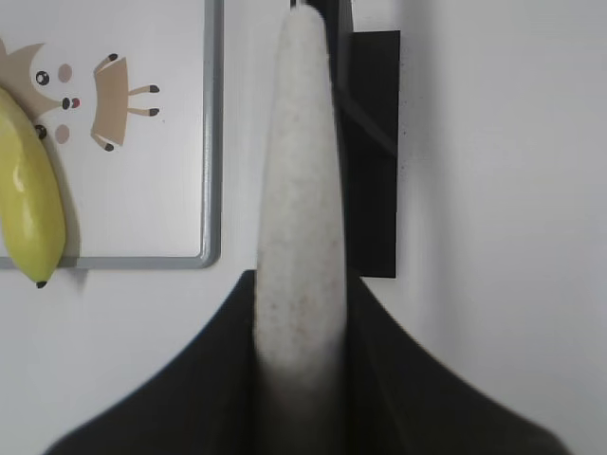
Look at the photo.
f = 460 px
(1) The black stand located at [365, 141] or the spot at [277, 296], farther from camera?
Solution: the black stand located at [365, 141]
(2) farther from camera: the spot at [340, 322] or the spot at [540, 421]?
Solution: the spot at [540, 421]
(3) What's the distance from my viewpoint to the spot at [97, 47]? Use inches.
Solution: about 12.7 inches
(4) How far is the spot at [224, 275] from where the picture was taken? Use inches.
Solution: about 12.0 inches
